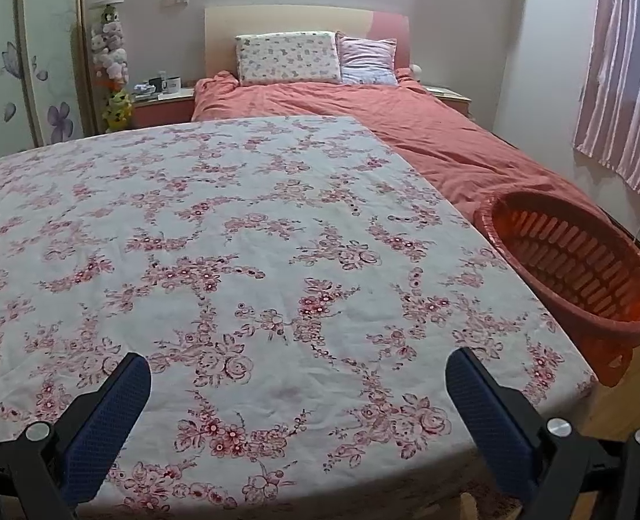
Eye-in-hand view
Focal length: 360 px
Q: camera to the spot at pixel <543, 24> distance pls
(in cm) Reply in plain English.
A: About 202.7 centimeters from the camera.
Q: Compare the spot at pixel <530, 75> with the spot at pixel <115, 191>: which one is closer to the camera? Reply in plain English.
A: The spot at pixel <115, 191>.
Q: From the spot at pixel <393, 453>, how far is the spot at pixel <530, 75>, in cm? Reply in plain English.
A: ~326.8 centimeters
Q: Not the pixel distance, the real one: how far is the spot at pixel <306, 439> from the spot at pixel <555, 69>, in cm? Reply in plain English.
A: They're about 313.3 centimeters apart.
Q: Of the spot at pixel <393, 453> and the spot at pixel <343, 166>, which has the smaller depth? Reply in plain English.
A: The spot at pixel <393, 453> is closest.
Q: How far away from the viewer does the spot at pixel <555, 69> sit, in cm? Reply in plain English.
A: Its depth is about 208.6 centimeters.
